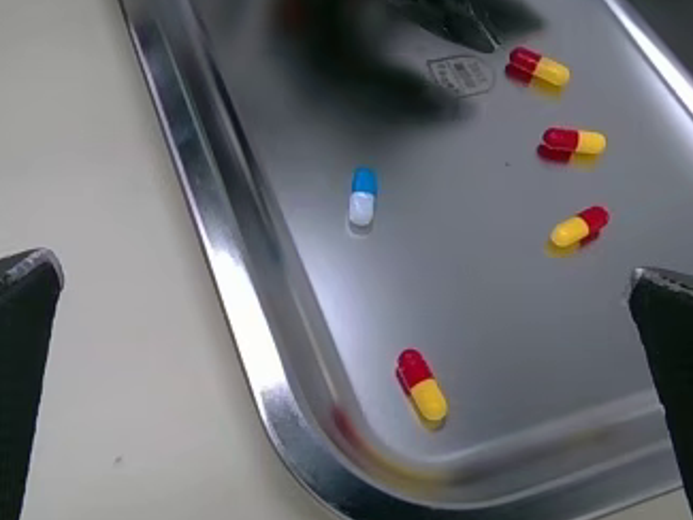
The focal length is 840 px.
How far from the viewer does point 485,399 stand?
0.778 feet

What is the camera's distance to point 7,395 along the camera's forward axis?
83 mm

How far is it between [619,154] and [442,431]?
12.4 centimetres

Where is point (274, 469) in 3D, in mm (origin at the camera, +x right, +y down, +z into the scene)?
(-20, 56, 223)

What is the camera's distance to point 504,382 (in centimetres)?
24.1

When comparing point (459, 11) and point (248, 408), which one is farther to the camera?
point (459, 11)

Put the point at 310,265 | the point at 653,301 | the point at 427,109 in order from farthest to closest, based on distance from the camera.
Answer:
the point at 427,109 → the point at 310,265 → the point at 653,301

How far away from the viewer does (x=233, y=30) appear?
0.305 m

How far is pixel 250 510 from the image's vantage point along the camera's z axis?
0.217 meters

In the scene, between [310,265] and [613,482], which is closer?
[613,482]

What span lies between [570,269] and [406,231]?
0.173ft

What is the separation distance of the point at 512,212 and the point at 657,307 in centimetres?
17.6

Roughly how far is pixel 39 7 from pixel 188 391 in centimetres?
17.0

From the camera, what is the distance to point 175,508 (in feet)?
0.706

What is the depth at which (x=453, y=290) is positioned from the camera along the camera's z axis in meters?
0.256

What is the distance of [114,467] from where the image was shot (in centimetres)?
21.9

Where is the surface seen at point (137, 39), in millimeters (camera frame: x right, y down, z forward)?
(-70, -74, 269)

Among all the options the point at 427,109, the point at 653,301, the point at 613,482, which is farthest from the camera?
the point at 427,109

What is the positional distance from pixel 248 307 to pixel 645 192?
0.146m

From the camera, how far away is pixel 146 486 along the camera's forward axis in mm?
217

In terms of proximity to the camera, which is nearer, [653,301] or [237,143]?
[653,301]

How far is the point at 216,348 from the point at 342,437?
47 mm

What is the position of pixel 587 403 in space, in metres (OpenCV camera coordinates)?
(0.067, 0.041, 0.240)
